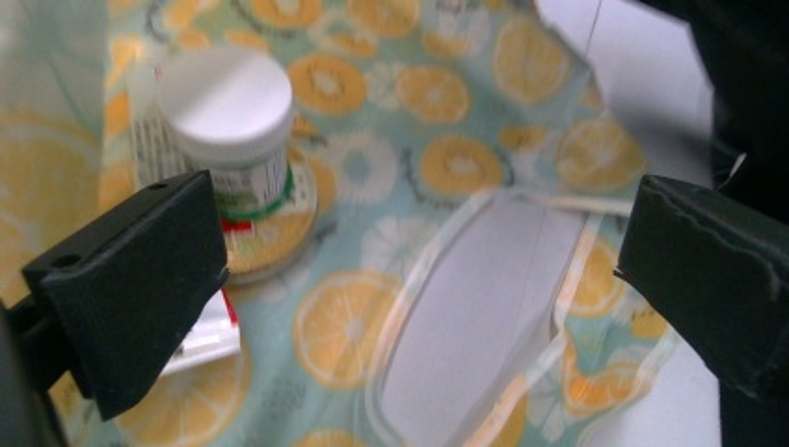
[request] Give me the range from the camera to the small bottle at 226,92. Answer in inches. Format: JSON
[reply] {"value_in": 5.1}
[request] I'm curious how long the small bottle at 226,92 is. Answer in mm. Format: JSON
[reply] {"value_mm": 62}
